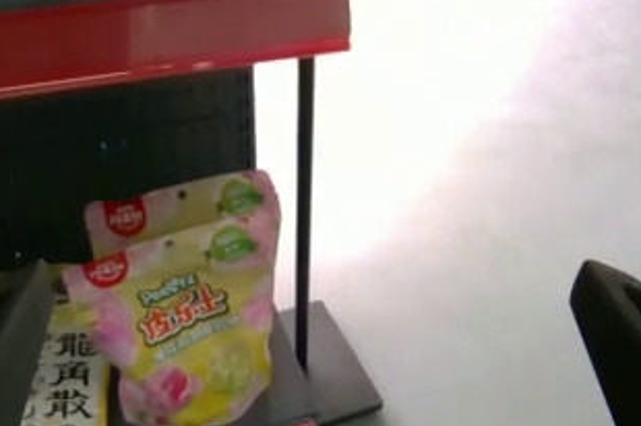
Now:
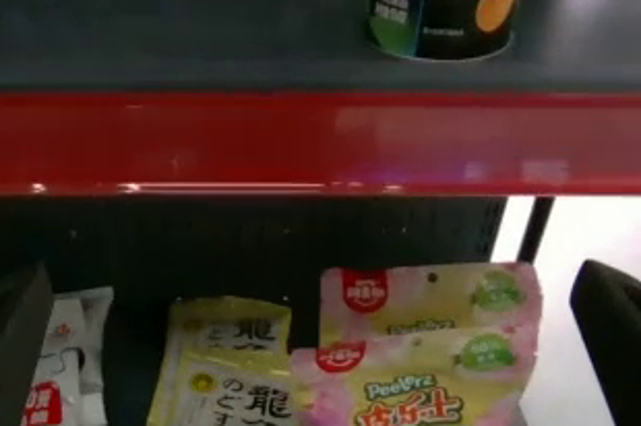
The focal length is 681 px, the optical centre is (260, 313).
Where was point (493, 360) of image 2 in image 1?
[238, 250]
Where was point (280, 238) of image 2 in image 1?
[64, 199]
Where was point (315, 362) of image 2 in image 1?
[87, 280]
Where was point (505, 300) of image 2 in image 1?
[247, 203]
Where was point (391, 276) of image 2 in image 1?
[146, 199]
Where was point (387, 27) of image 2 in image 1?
out of view
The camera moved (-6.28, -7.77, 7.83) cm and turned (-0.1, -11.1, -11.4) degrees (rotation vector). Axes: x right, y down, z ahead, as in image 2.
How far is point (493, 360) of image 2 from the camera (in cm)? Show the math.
In image 1: (238, 250)
Lens distortion: small
Corrected for the turn = (238, 250) rotated by (0.1, 11.1, 11.4) degrees = (383, 258)
Disparity in x = 383 − 493 = -110 px
Pixels from centre = 383 − 260 = 123 px
Depth = (focal length × move right − pixels from centre × move ahead) / disparity = (681 × (-6.28) − 123 × 7.83) / (-110) = (-4276.68 − 963.09) / (-110) = -5239.77 / (-110) = 47.6 cm
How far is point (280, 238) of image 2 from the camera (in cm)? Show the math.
In image 1: (64, 199)
Lens distortion: small
Corrected for the turn = (64, 199) rotated by (0.1, 11.1, 11.4) degrees = (225, 179)
Disparity in y = 179 − 238 = -59 px
Pixels from centre = 179 − 313 = -134 px
Depth = (focal length × move down − pixels from centre × move ahead) / disparity = (681 × (-7.77) − (-134) × 7.83) / (-59) = (-5291.37 − (-1049.22)) / (-59) = -4242.15 / (-59) = 71.9 cm
